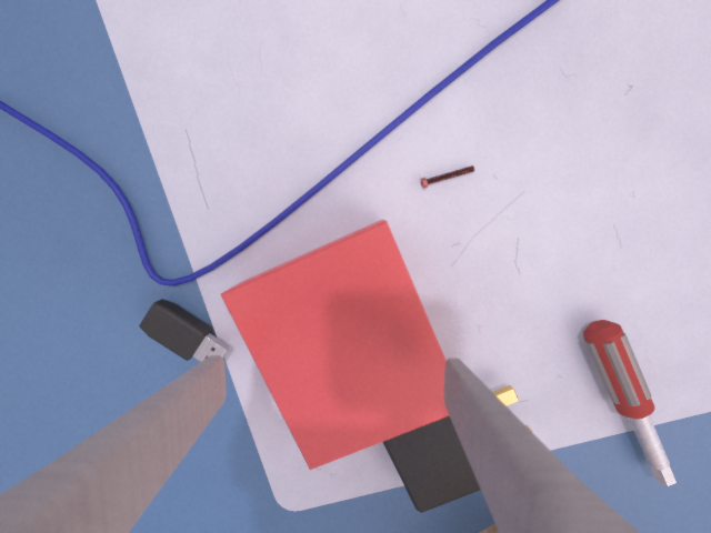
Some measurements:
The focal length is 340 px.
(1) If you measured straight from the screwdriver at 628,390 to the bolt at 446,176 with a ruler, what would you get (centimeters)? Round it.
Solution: 12 cm.
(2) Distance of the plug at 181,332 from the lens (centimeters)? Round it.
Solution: 16 cm.
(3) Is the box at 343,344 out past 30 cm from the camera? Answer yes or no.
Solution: No.
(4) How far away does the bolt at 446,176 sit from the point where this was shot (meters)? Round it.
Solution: 0.15 m.
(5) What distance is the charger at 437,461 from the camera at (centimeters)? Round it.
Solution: 15 cm.
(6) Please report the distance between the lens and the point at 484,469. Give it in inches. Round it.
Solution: 3 in.
